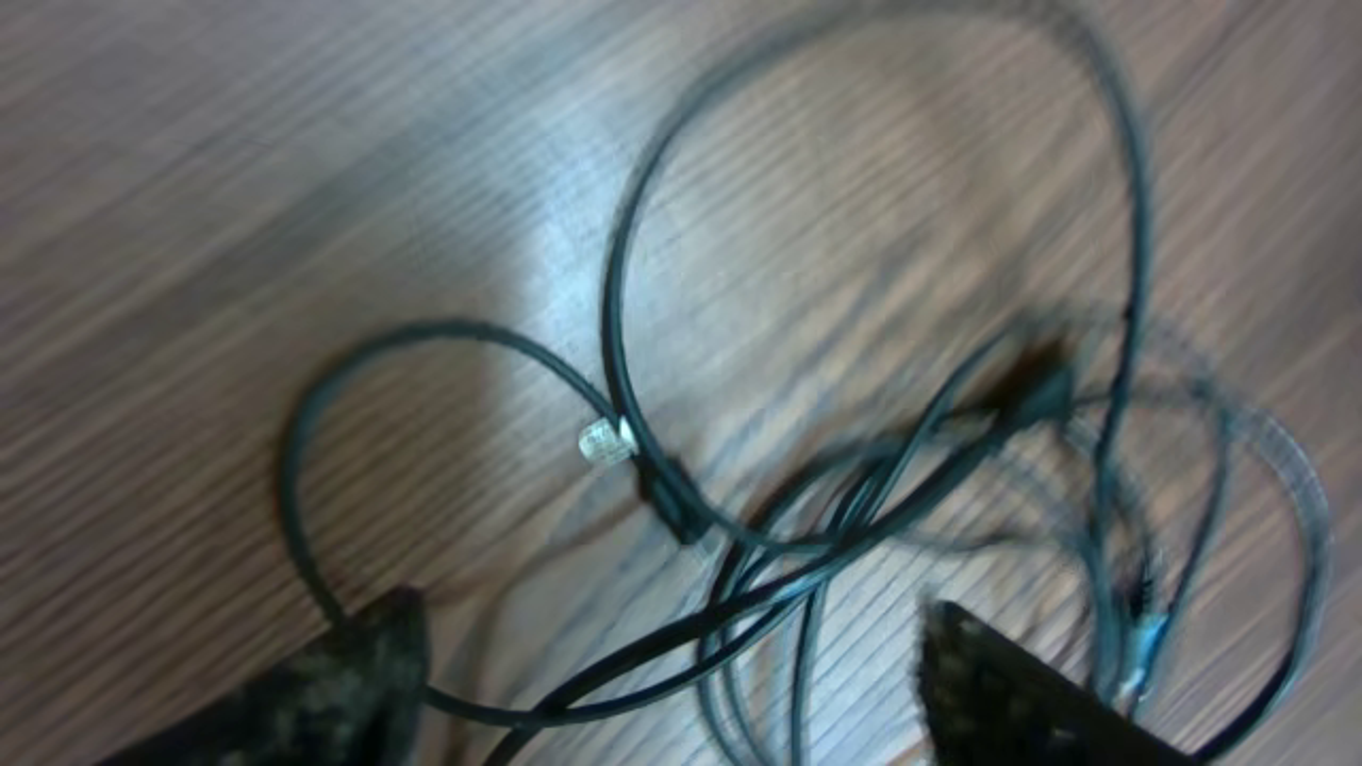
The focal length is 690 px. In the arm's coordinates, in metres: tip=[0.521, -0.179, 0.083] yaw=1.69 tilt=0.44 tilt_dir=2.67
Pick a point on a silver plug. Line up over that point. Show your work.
Silver plug: pixel (603, 443)
Spot straight below the gripper: (594, 486)
Error right in the image: about 0.001 m
Error up in the image: about 0.011 m
Image right, in the arm's axes = (cos(yaw), sin(yaw)) = (cos(1.69), sin(1.69)) = (-0.119, 0.993)
Image up, in the arm's axes = (-sin(yaw), cos(yaw)) = (-0.993, -0.119)
Move = error right * image right + error up * image up = 0.001 * (-0.119, 0.993) + 0.011 * (-0.993, -0.119) = (-0.011, 0.000) m
New position = tip + move = (0.521, -0.179) + (-0.011, 0.000) = (0.510, -0.179) m
Distance to move = sqrt((-0.011)^2 + 0.000^2) = 0.011 m
Lined up before moving (within 0.02 m)? 0.011 < 0.02, so yes
